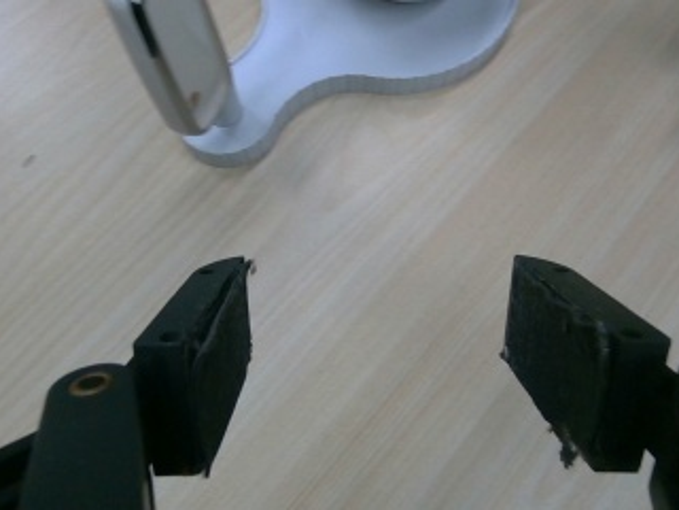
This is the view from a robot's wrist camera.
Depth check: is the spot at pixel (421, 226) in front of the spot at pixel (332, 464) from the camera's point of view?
nope
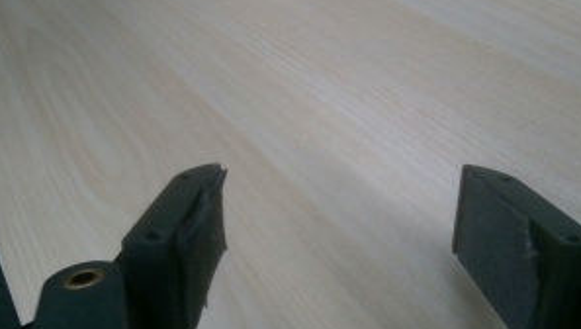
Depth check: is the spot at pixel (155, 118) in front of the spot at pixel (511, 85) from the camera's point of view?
nope
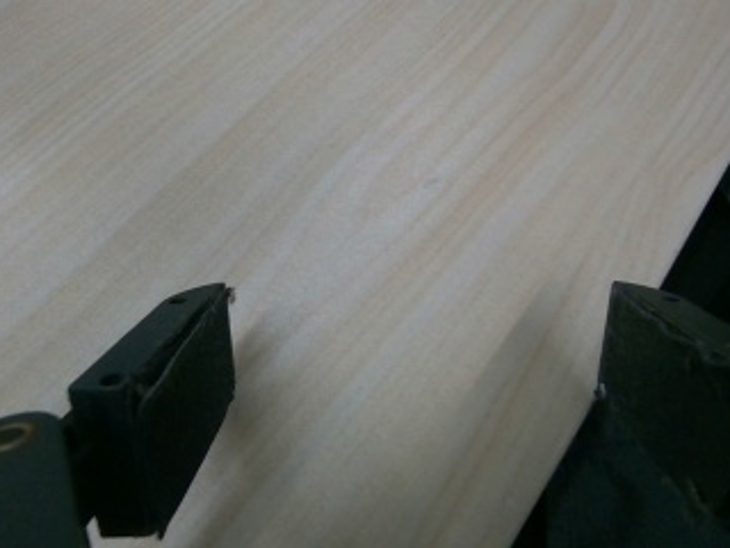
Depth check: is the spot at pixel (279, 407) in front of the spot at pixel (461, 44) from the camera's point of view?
yep
